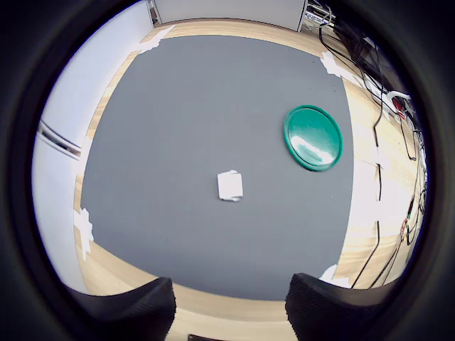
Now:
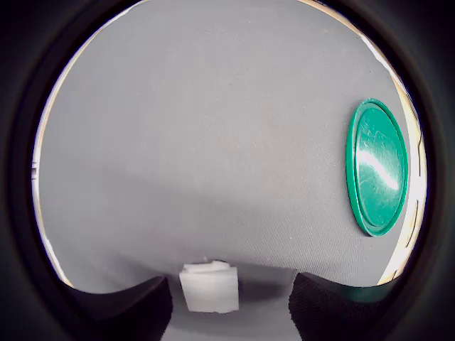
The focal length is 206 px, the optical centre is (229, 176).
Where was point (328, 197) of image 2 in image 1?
[276, 148]
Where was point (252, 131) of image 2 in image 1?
[243, 126]
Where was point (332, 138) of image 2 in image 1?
[276, 127]
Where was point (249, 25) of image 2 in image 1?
[242, 80]
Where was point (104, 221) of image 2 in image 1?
[179, 164]
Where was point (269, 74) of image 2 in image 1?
[249, 105]
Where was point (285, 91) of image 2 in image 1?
[256, 112]
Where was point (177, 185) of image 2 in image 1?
[217, 145]
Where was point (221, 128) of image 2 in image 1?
[232, 126]
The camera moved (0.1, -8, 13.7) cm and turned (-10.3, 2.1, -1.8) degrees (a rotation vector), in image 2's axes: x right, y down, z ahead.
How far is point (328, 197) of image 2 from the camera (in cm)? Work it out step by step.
Match in image 1: (276, 148)
Lens distortion: too large to triangulate
Depth ≈ 8.1 cm
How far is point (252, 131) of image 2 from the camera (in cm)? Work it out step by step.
Match in image 1: (243, 126)
Lens distortion: small
Without the rotation = (243, 126) rotated by (10.3, -2.1, 1.8) degrees = (238, 85)
Parallax in y = 85 - 131 = -46 px
Pixels from centre = 85 - 176 = -91 px
Depth = (focal length * move down - pixels from centre * move ahead) / parallax = (206 * (-8) - (-91) * 13.7) / (-46) = (-1648 - (-1246.7)) / (-46) = -401.3 / (-46) = 8.7 cm
